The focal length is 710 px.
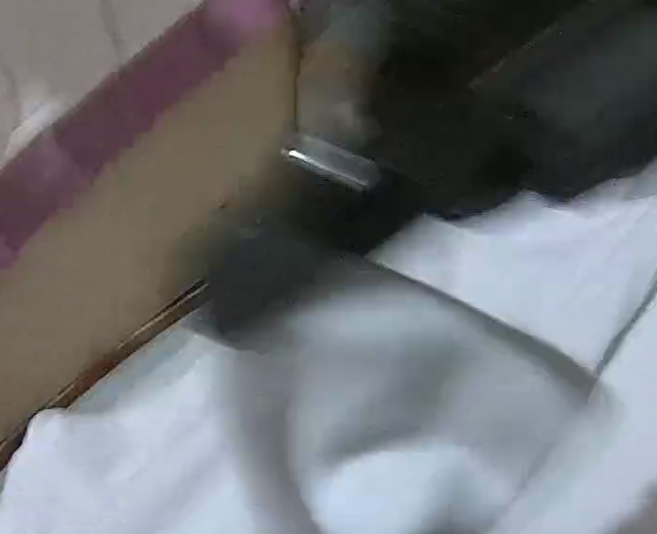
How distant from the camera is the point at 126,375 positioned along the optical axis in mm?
432

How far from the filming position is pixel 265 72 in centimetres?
54.0

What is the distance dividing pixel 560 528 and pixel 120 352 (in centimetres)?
32.3

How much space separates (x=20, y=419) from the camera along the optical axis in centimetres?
40.9

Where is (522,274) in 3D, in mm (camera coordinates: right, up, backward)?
(102, -2, -368)

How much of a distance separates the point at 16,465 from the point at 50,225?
152 millimetres

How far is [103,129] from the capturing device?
0.423m

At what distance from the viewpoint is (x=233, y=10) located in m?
0.460

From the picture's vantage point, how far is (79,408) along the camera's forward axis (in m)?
0.412

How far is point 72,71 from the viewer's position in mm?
409

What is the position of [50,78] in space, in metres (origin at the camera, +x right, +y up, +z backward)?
(-0.168, 0.119, -0.400)

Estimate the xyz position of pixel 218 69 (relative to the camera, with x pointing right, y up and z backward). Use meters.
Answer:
(-0.074, 0.134, -0.464)

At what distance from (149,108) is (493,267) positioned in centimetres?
23.7

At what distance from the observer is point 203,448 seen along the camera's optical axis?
31.2 centimetres

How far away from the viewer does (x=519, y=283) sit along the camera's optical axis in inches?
14.22
